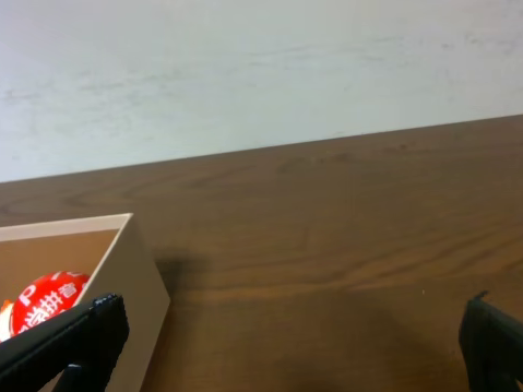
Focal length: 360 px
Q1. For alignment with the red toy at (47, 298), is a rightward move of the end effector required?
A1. no

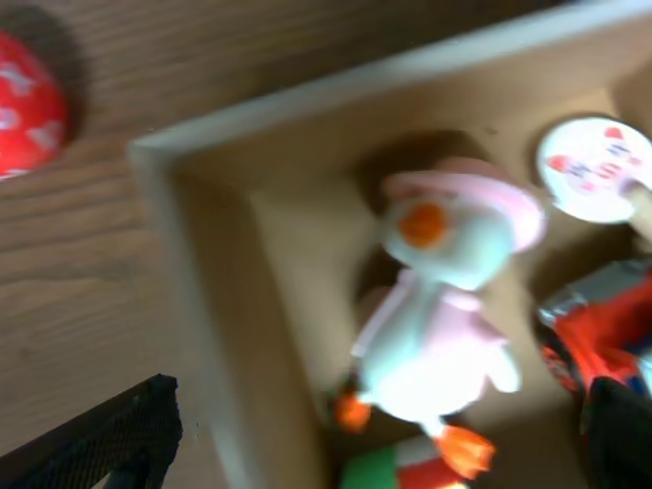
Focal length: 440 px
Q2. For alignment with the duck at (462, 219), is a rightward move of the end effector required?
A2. yes

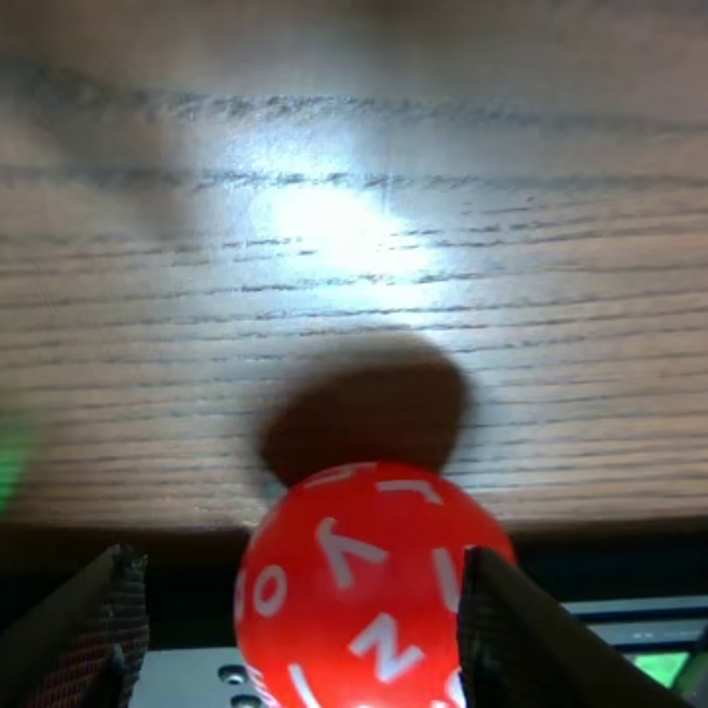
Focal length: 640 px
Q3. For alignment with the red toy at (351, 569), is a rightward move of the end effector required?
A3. yes

